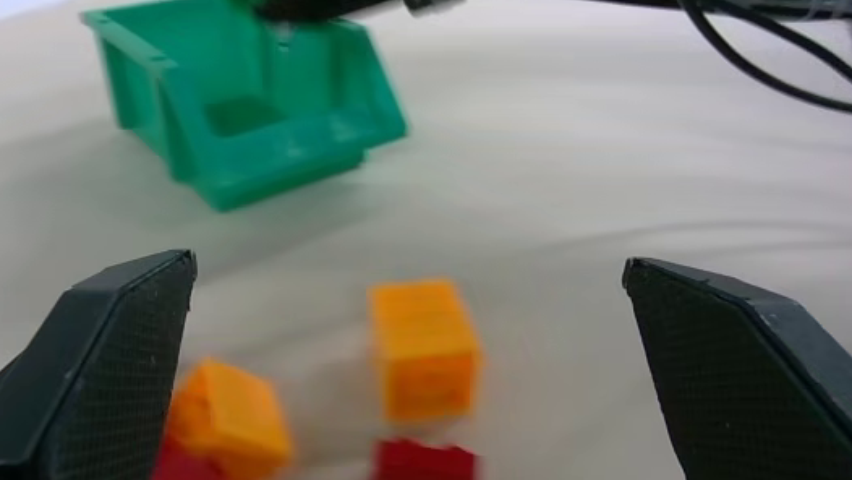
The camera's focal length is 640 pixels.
In a horizontally flipped copy of this photo, which side of the green block near (253, 107) would the stray yellow-orange brick near (428, 347) be on: left or right?
Answer: left
Suppose the picture is drawn on a screen starting at its bottom row. Which shows up first, the green block near (253, 107) or the stray yellow-orange brick near (428, 347)?
Answer: the stray yellow-orange brick
In a re-render with exponential distance fog, which would show weaker contrast, the green block near (253, 107) or the stray yellow-orange brick near (428, 347)?
Answer: the green block
Of the green block near (253, 107) and the stray yellow-orange brick near (428, 347), is the stray yellow-orange brick near (428, 347) the one that isn't nearer the camera?
Answer: no
If the arm must stay on the far side of the green block near (253, 107) from the stray yellow-orange brick near (428, 347), which side of the green block near (253, 107) should it be on, left or right?
Answer: left
